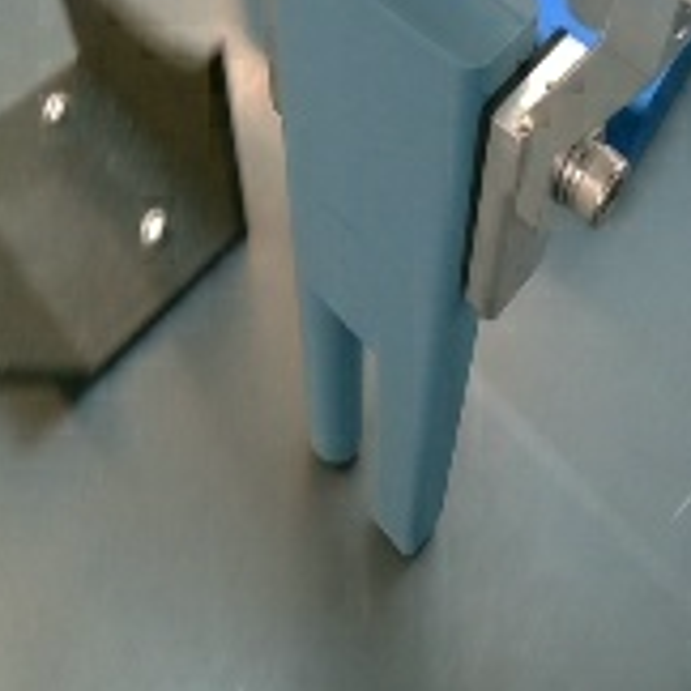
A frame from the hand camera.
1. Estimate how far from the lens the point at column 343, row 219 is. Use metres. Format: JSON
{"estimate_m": 0.145}
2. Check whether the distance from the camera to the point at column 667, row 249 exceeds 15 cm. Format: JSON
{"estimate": true}
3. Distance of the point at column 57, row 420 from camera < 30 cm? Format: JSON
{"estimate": true}
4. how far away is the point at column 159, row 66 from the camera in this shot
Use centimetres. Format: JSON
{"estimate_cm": 25.4}
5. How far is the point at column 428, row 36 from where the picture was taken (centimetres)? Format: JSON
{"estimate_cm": 10.3}
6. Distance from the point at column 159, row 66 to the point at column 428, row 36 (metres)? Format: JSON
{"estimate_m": 0.178}
